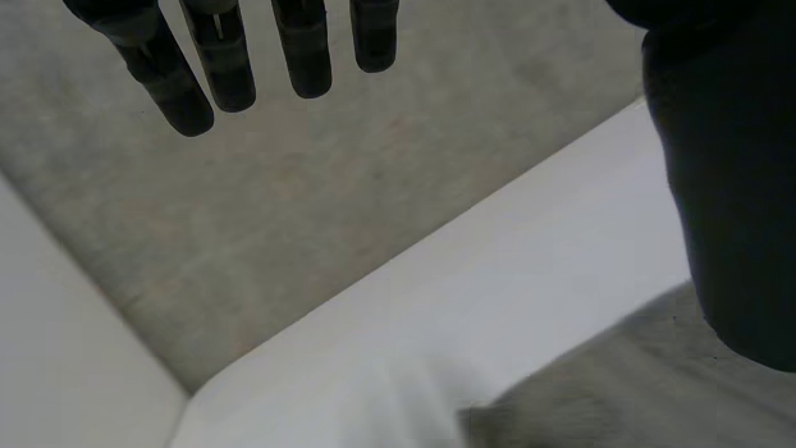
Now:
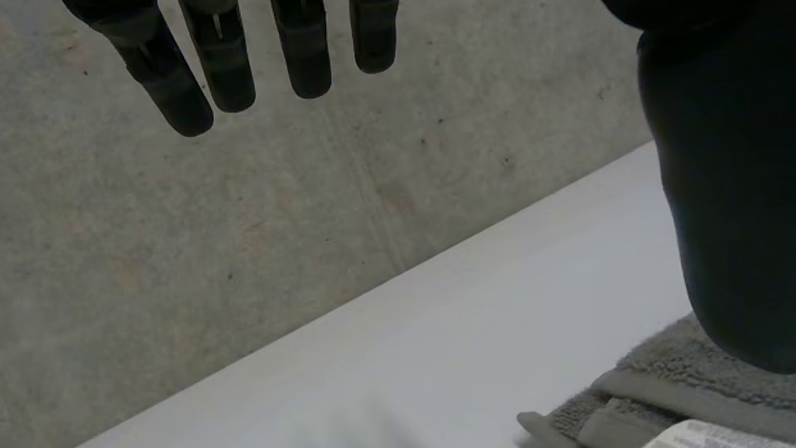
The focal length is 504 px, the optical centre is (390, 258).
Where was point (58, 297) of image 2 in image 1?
[228, 210]
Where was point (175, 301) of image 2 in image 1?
[330, 205]
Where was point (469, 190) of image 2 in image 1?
[616, 58]
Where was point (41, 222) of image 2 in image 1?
[204, 140]
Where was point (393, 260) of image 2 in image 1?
[537, 144]
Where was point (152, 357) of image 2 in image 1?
[316, 260]
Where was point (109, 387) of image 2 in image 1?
[282, 289]
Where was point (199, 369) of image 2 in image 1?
[358, 268]
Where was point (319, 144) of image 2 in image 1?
[453, 26]
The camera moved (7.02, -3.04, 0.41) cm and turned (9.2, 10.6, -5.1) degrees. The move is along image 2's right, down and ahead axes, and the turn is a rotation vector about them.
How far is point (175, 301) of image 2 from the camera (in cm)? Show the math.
Same point in image 1: (330, 205)
Lens distortion: small
Without the rotation = (330, 205) rotated by (-9.2, -10.6, 5.1) degrees = (234, 276)
Shift in x = 234 - 175 = 59 px
Pixels from centre = 234 - 390 = -156 px
Depth = (focal length × move right - pixels from centre × move ahead) / shift = (504 × 7.02 - (-156) × 0.41) / 59 = (3538.08 - (-63.96)) / 59 = 3602.04 / 59 = 61.1 cm
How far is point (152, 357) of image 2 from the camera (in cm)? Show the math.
Same point in image 1: (316, 260)
Lens distortion: small
Without the rotation = (316, 260) rotated by (-9.2, -10.6, 5.1) degrees = (212, 332)
Shift in x = 212 - 152 = 60 px
Pixels from centre = 212 - 390 = -178 px
Depth = (focal length × move right - pixels from centre × move ahead) / shift = (504 × 7.02 - (-178) × 0.41) / 60 = (3538.08 - (-72.98)) / 60 = 3611.06 / 60 = 60.2 cm
